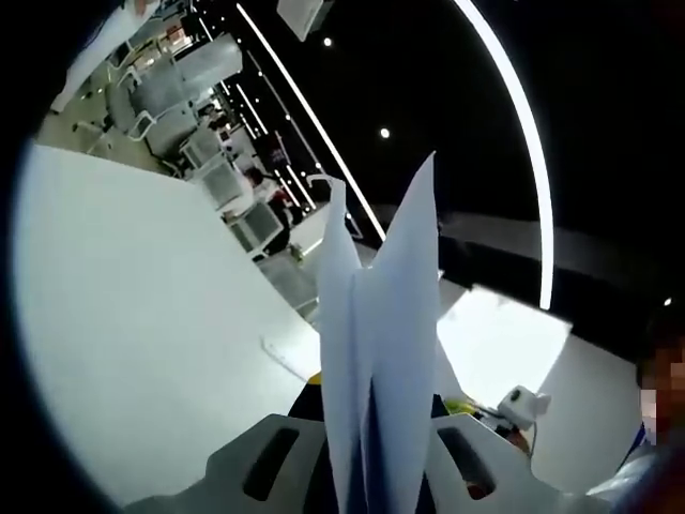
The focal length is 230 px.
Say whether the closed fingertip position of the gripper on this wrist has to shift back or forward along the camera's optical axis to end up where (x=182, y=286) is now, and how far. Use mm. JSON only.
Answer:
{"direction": "forward", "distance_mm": 133}

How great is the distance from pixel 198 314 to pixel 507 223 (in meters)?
2.75

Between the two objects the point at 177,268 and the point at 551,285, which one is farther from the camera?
the point at 551,285

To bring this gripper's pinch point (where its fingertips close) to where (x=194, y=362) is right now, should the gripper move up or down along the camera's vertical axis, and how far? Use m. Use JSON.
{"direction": "down", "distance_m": 0.067}

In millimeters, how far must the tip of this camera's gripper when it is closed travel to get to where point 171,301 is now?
260

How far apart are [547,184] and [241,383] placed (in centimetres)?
193.6

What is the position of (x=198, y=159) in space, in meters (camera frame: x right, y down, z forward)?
(-2.299, -1.381, 2.293)

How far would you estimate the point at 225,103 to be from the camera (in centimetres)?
470.3

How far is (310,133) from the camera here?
4663mm

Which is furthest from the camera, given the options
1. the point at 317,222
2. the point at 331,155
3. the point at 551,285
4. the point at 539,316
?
the point at 317,222

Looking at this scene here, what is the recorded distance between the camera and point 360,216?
18.401 ft

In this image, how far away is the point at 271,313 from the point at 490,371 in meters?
2.53

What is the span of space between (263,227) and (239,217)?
1.094 ft

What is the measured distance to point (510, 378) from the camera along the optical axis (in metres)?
1.84

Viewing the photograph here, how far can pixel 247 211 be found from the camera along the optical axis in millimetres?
2121

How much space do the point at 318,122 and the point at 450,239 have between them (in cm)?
304.6

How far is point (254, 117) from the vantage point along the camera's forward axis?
5.30 m

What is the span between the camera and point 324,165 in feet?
16.81

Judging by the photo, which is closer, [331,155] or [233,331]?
[233,331]

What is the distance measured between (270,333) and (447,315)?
299.4cm

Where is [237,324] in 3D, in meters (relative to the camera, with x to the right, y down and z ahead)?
(-0.237, 0.126, 0.362)

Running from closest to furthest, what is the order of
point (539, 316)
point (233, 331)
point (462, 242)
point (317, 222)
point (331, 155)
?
point (233, 331), point (539, 316), point (462, 242), point (331, 155), point (317, 222)

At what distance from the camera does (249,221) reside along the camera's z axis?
213.9 cm

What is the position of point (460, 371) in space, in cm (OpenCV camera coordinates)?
(116.7, 135.1, 227.4)

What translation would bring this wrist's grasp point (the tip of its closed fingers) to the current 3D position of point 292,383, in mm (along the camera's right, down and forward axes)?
(-138, 200, 259)

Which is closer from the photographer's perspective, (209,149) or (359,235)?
(209,149)

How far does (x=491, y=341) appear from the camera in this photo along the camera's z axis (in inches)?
92.76
